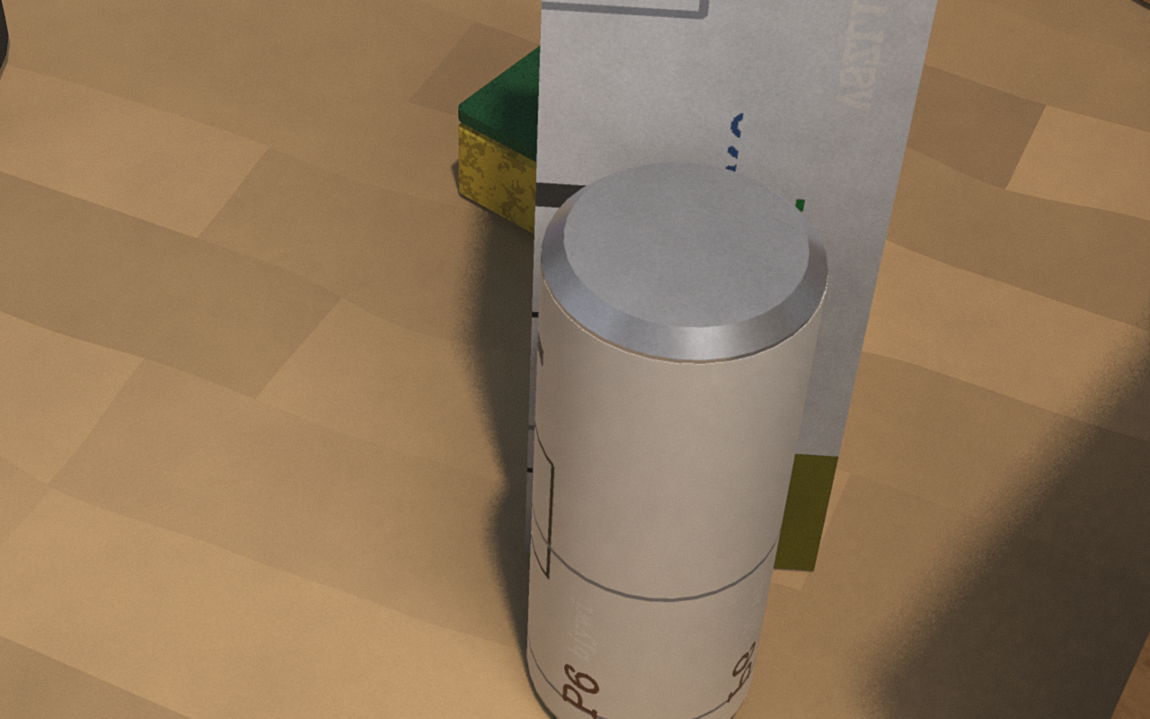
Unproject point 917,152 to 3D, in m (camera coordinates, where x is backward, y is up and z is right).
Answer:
(-0.568, 0.064, 0.106)

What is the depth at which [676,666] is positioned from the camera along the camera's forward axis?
0.386m

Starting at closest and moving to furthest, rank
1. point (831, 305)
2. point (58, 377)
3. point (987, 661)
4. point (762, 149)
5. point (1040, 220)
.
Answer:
point (762, 149), point (831, 305), point (987, 661), point (58, 377), point (1040, 220)

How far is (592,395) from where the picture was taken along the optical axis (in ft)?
1.093

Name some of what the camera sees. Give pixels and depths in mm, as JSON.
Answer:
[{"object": "can", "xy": [665, 437], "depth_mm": 333}]

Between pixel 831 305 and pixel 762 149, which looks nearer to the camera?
pixel 762 149

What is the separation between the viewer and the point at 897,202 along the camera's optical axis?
0.550 m

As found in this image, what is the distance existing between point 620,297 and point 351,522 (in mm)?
157

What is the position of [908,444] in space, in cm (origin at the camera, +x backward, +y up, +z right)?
(-48.2, -2.2, 8.8)

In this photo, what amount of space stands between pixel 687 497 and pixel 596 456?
0.063ft

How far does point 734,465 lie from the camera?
1.122 feet

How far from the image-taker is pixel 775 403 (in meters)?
0.336

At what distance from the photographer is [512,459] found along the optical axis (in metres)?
0.473

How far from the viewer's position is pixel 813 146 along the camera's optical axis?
356mm

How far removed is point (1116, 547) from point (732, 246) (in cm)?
18.0

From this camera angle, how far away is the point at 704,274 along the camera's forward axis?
0.328m

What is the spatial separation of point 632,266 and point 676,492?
0.149 ft

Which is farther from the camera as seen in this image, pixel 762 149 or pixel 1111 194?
pixel 1111 194
